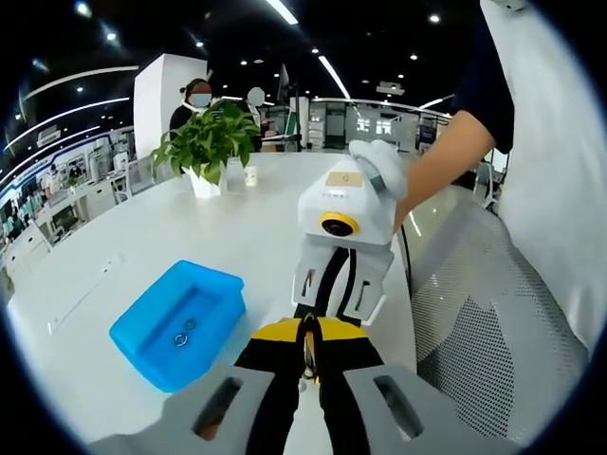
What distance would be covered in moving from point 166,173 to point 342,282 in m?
3.099

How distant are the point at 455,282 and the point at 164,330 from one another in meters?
0.403

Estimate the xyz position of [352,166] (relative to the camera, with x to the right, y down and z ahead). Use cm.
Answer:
(3.2, -4.5, 13.8)

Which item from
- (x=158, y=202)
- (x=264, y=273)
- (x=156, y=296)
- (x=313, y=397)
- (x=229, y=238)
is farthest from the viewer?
(x=158, y=202)

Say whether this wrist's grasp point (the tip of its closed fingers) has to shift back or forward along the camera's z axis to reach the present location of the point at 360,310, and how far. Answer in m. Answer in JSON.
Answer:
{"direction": "forward", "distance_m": 0.033}

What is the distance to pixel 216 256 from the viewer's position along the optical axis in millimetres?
354

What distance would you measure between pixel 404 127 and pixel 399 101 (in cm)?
81.5

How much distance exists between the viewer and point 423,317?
231 mm

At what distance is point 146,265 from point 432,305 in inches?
20.38

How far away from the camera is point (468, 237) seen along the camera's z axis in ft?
0.711

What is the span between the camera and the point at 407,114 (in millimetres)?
4617

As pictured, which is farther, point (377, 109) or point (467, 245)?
point (377, 109)

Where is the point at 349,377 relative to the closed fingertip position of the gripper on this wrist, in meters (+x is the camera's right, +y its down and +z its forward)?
(0.011, -0.008, -0.063)

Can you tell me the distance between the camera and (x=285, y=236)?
422mm

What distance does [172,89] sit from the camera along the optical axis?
79.06 inches

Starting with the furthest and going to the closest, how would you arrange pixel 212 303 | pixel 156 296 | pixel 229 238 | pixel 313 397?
pixel 229 238 > pixel 212 303 > pixel 156 296 > pixel 313 397

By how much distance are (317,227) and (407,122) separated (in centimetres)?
622.4

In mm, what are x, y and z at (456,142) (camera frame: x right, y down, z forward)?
(182, -105, 177)

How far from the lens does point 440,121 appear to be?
4423 mm

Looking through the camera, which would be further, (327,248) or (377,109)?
(377,109)

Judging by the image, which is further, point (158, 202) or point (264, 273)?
point (158, 202)

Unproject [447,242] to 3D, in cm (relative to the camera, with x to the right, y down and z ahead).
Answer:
(21.8, 2.2, 25.7)

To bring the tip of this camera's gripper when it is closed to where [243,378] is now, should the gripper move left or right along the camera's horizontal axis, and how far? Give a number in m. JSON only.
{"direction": "left", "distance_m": 0.025}

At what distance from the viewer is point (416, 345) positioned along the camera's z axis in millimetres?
209

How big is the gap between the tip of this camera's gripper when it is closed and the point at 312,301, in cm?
5.1

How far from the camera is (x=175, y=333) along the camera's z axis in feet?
0.636
